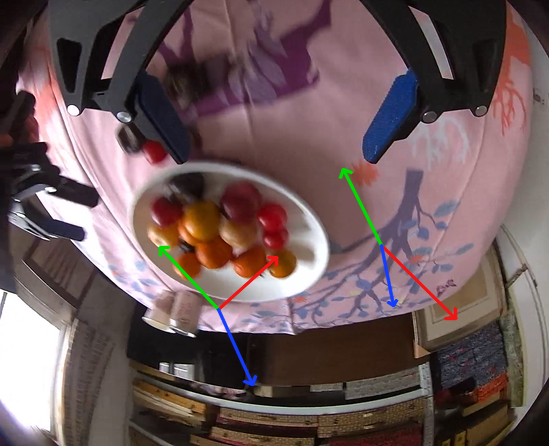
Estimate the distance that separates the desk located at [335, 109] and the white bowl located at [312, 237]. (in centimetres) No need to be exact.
About 14 cm
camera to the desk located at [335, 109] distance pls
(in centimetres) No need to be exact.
About 16 cm
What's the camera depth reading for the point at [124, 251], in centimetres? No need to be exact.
About 32 cm
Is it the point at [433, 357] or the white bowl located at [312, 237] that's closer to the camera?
The white bowl located at [312, 237]
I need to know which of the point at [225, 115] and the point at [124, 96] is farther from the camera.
The point at [225, 115]
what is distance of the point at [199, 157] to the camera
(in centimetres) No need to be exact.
About 20 cm
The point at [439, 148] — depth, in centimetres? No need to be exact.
About 16 cm
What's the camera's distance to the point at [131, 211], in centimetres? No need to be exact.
About 21 cm
